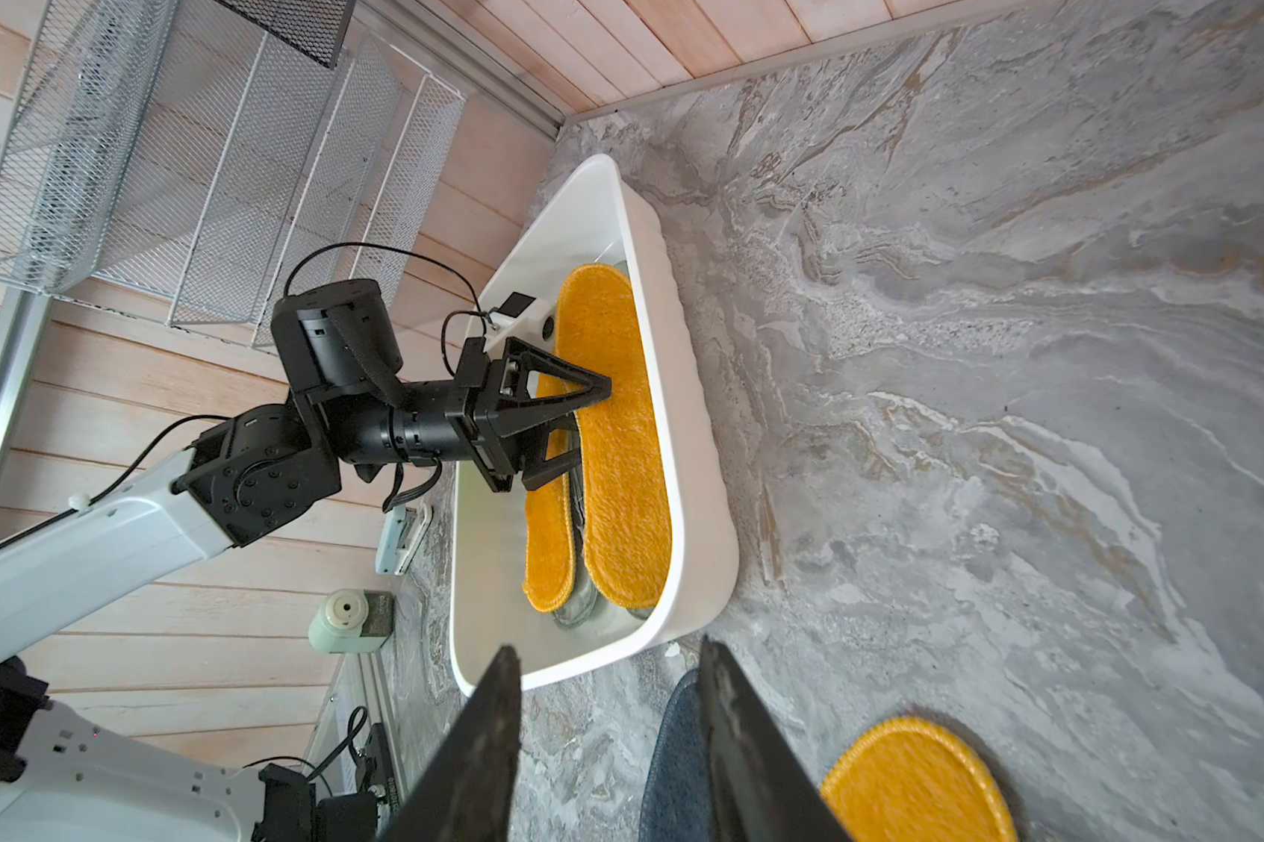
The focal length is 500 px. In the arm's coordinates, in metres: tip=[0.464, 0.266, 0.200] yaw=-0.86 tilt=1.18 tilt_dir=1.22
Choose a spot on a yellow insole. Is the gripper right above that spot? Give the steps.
Yellow insole: at (909, 787)
Spot straight below the gripper: (961, 672)
Gap right in the image ≈ -0.026 m
Gap up in the image ≈ -0.038 m
Image right, in the arm's axes = (cos(yaw), sin(yaw)) = (cos(-0.86), sin(-0.86)) = (0.652, -0.758)
Image up, in the arm's axes = (-sin(yaw), cos(yaw)) = (0.758, 0.652)
Move = gap right × image right + gap up × image up = -0.026 × (0.652, -0.758) + (-0.038) × (0.758, 0.652) = (-0.046, -0.005) m
New position = tip + move = (0.464, 0.266) + (-0.046, -0.005) = (0.418, 0.261) m
Length of the move = √((-0.046)² + (-0.005)²) = 0.046 m
Lined up (within 0.02 m)? 0.046 ≥ 0.02, so no
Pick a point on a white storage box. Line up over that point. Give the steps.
White storage box: at (596, 224)
Spot straight below the gripper: (961, 672)
Gap right in the image ≈ -0.186 m
Gap up in the image ≈ 0.329 m
Image right, in the arm's axes = (cos(yaw), sin(yaw)) = (cos(-0.86), sin(-0.86)) = (0.652, -0.758)
Image up, in the arm's axes = (-sin(yaw), cos(yaw)) = (0.758, 0.652)
Move = gap right × image right + gap up × image up = -0.186 × (0.652, -0.758) + 0.329 × (0.758, 0.652) = (0.128, 0.355) m
New position = tip + move = (0.464, 0.266) + (0.128, 0.355) = (0.592, 0.621) m
Length of the move = √(0.128² + 0.355²) = 0.377 m
Lined up to begin with (within 0.02 m)? 0.377 ≥ 0.02, so no
